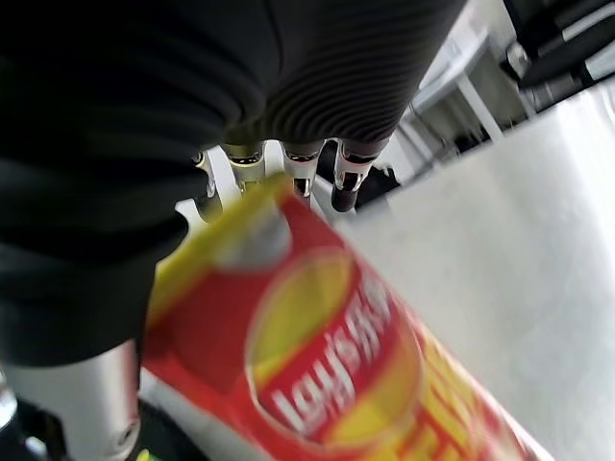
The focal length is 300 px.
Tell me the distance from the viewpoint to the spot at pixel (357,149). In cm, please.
11.2cm.
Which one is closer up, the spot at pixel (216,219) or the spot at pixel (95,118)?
It's the spot at pixel (95,118).
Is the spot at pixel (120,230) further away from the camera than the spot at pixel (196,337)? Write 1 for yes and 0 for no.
0
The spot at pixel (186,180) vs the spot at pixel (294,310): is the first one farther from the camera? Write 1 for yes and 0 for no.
0
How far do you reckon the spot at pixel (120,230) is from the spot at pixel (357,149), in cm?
It comes to 8.6cm.
